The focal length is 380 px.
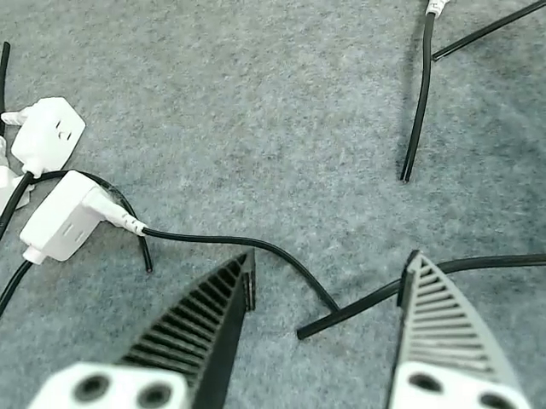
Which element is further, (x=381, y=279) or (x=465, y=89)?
(x=465, y=89)

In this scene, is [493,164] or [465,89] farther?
[465,89]

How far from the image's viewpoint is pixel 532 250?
0.186m

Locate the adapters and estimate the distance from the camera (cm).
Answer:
(47, 131), 25.1 cm

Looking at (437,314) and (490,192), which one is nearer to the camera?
(437,314)

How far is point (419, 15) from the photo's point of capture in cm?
26.8

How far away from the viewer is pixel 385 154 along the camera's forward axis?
0.737 feet

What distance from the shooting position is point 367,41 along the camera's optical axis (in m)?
0.267

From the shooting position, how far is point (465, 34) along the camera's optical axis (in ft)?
0.832

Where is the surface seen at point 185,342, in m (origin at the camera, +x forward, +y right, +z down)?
(0.088, -0.020, 0.032)

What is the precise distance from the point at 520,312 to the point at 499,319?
0.010 meters

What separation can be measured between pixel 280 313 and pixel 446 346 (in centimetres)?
12.1

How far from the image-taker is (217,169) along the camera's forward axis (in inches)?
9.55

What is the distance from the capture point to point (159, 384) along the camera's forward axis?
74 mm

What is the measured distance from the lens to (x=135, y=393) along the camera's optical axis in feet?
0.235

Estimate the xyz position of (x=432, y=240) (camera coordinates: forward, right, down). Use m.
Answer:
(0.197, 0.082, 0.018)

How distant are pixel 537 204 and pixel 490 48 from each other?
11.0 cm

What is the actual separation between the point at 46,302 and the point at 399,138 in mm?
227
